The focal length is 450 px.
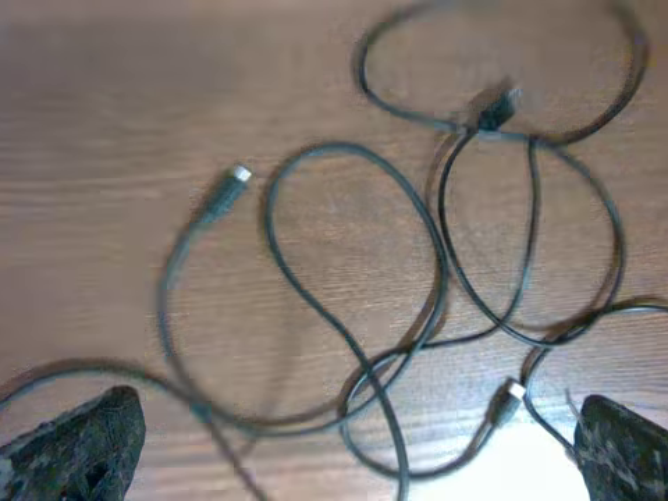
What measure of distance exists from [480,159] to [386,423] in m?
0.17

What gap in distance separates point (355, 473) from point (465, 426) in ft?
0.23

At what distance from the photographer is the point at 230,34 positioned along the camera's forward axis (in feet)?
0.88

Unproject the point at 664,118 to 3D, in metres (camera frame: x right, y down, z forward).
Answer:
(0.213, -0.085, 0.274)

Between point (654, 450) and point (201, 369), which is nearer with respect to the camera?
point (654, 450)

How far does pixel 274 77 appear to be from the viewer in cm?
26.7

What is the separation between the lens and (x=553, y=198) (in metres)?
0.27

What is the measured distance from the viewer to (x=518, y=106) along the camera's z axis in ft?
0.89

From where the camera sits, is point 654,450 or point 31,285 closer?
point 654,450

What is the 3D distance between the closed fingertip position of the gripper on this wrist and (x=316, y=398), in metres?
0.18

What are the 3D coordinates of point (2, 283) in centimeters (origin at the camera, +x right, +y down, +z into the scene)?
(-18.2, 1.8, 25.9)

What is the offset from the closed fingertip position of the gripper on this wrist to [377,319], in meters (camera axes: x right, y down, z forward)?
(0.020, 0.006, 0.170)

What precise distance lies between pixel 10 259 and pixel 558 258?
31.7 centimetres

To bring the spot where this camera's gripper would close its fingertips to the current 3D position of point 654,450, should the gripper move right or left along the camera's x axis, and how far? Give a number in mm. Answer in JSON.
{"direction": "right", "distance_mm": 44}

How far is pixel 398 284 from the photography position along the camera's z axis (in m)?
0.27

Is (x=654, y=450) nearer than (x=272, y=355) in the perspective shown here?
Yes

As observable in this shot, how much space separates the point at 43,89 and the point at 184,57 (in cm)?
8.0

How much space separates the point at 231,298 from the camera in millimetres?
263

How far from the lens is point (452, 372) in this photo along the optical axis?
26.6cm

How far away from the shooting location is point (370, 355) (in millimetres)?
264

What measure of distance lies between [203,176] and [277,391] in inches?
5.16

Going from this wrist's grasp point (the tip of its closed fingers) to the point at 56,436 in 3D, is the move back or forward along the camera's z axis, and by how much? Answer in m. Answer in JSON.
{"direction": "back", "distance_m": 0.022}

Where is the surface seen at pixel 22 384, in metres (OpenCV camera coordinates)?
(-0.170, 0.074, 0.258)

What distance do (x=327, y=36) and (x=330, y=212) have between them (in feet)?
0.34

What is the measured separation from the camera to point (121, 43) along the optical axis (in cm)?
26.5
